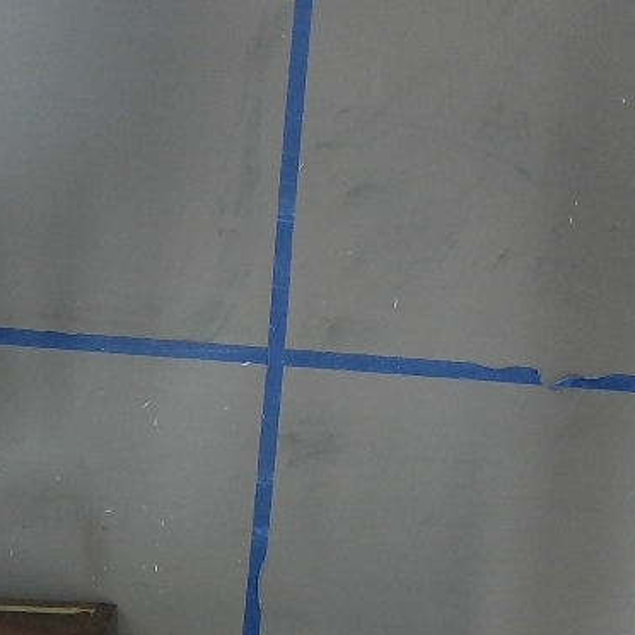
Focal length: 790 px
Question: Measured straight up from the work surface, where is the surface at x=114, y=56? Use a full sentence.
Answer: The surface at x=114, y=56 is 0.0 centimetres above the work surface.

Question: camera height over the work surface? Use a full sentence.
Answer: The camera is 45.6 centimetres above the work surface.

